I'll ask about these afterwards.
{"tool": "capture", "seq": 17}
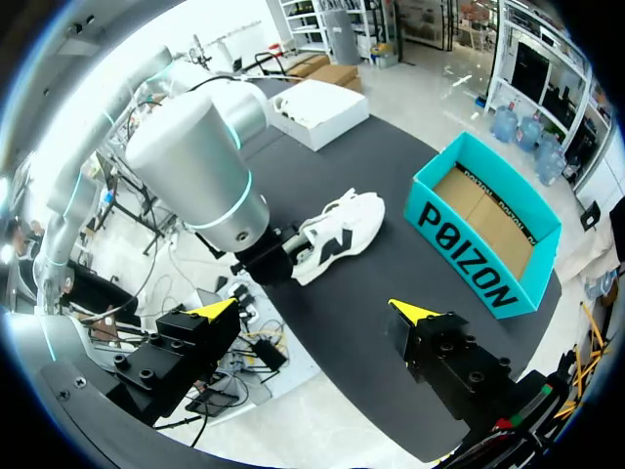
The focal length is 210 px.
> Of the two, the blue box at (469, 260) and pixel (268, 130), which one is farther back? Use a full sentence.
Of the blue box at (469, 260) and pixel (268, 130), the more distant from the viewpoint is pixel (268, 130).
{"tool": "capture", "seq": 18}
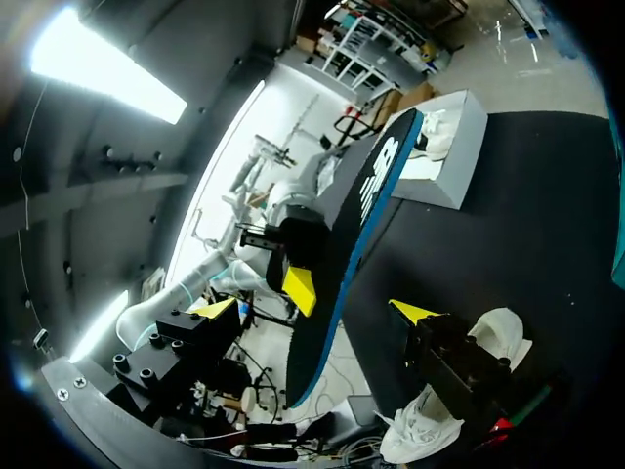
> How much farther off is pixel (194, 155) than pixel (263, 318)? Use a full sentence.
The extra depth of pixel (194, 155) over pixel (263, 318) is 7.2 feet.
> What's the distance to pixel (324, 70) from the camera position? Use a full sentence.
Judging by eye, pixel (324, 70) is 12.8 feet from the camera.
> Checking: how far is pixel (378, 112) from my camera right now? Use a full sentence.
The distance from the camera to pixel (378, 112) is 7.7 feet.
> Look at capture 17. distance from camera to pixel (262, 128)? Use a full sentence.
The estimated depth of pixel (262, 128) from the camera is 1.0 feet.
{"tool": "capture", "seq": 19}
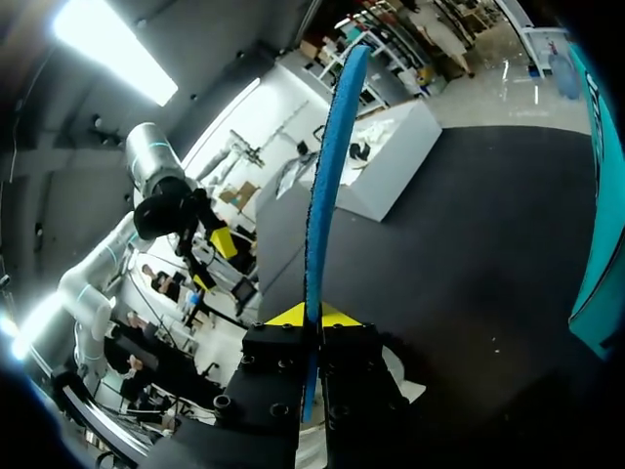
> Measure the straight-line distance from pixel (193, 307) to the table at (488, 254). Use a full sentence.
The distance of pixel (193, 307) from the table at (488, 254) is about 6.9 feet.
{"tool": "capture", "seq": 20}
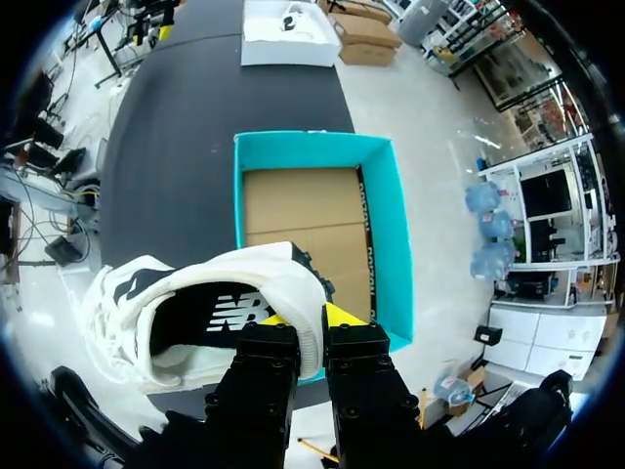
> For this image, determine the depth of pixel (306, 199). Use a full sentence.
Pixel (306, 199) has a depth from the camera of 1.5 feet.
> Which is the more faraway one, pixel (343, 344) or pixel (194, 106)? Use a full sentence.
Measured from the camera, the farther of pixel (343, 344) and pixel (194, 106) is pixel (194, 106).
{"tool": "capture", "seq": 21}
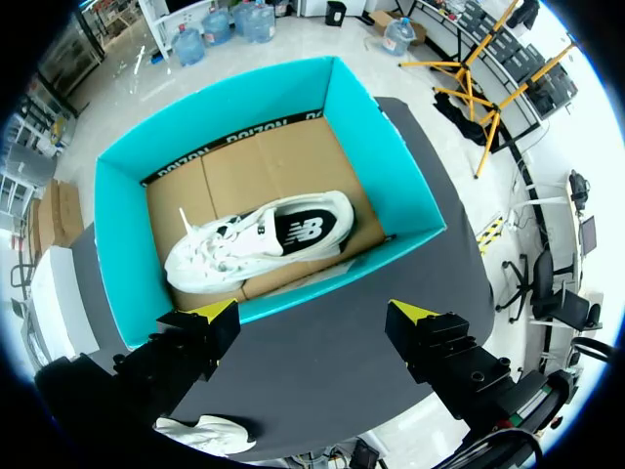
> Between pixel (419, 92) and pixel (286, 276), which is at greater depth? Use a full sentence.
Of pixel (419, 92) and pixel (286, 276), the one farther from the camera is pixel (419, 92).
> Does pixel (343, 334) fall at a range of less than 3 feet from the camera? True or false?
True
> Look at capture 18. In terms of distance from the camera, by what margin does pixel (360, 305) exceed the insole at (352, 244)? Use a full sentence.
Pixel (360, 305) sits deeper in the scene than the insole at (352, 244), by 1.3 feet.
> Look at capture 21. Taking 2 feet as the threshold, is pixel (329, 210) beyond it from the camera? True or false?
False
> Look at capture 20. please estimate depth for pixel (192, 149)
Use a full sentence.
Measured from the camera, pixel (192, 149) is 1.3 feet away.
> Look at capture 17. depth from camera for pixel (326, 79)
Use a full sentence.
Measured from the camera, pixel (326, 79) is 5.7 feet away.
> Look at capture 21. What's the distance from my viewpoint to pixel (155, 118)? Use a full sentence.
Seen from the camera, pixel (155, 118) lies at a depth of 0.6 feet.
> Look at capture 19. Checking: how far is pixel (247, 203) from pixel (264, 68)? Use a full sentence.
The segment joining pixel (247, 203) and pixel (264, 68) has a length of 11.1 feet.
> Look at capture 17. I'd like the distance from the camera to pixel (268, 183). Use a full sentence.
Along the camera's viewing axis, pixel (268, 183) is 2.2 feet out.
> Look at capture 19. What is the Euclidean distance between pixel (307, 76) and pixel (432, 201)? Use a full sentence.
A straight line from pixel (307, 76) to pixel (432, 201) would be 17.4 feet long.
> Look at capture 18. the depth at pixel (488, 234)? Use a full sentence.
Judging by eye, pixel (488, 234) is 0.9 feet from the camera.
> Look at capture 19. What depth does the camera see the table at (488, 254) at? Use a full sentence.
The table at (488, 254) sits 0.6 feet from the camera.
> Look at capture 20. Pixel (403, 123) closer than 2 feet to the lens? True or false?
False
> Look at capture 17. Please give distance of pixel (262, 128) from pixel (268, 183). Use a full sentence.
The distance of pixel (262, 128) from pixel (268, 183) is about 1.3 feet.
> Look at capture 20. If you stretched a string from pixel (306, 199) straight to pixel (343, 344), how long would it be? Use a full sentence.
A string stretched from pixel (306, 199) to pixel (343, 344) would measure 1.3 feet.
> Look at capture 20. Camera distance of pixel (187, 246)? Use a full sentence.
Pixel (187, 246) appears at a camera distance of 1.2 feet.
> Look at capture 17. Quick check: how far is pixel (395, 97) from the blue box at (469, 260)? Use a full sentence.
A straight line from pixel (395, 97) to the blue box at (469, 260) would be 8.1 feet long.
